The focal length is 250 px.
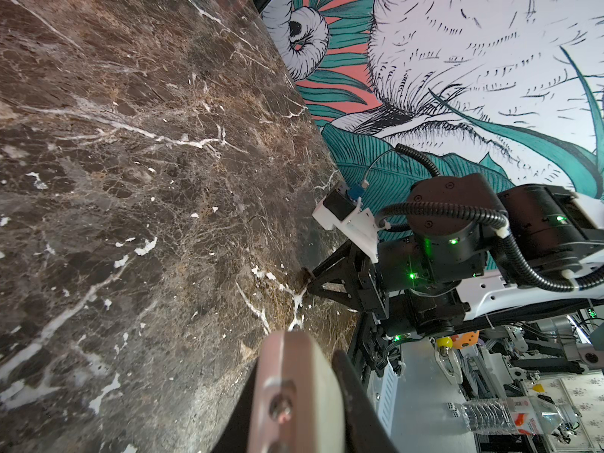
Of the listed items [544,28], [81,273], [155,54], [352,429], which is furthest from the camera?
[544,28]

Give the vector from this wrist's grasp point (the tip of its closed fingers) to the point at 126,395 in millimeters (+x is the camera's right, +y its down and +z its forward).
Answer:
(-110, 52, 68)

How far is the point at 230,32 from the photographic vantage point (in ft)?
1.55

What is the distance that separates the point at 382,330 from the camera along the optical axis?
463 millimetres

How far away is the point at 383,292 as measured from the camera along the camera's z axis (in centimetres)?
30.5

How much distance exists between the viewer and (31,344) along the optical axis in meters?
0.14

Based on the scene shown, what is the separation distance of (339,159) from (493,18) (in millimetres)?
429

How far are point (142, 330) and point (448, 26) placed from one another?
759 mm

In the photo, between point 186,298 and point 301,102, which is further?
point 301,102

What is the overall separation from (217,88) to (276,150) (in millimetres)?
126

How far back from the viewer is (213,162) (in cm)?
30.5

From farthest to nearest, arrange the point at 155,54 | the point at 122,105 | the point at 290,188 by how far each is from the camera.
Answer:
the point at 290,188, the point at 155,54, the point at 122,105

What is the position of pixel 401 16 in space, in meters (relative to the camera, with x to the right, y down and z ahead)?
(0.234, -0.466, 0.587)

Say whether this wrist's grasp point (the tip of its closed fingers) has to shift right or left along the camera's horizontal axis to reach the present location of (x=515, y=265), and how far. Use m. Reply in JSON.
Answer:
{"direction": "right", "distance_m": 0.186}

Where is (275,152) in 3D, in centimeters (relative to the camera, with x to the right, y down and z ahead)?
(-4.6, -12.1, 43.9)

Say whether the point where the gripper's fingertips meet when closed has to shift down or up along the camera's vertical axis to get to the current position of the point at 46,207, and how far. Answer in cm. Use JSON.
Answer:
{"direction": "up", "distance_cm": 5.9}

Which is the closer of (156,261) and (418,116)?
(156,261)

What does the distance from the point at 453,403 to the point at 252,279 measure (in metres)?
0.70

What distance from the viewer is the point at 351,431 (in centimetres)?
6.3

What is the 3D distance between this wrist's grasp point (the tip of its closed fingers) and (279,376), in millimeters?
36

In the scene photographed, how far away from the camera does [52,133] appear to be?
0.596ft

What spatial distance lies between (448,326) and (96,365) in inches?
17.30

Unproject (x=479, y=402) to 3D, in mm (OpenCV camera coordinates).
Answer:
(476, 439, 694)

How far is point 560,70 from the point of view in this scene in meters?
0.51

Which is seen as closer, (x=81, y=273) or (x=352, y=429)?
(x=352, y=429)

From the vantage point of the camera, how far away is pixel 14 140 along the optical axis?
0.16 m

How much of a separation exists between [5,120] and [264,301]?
243 millimetres
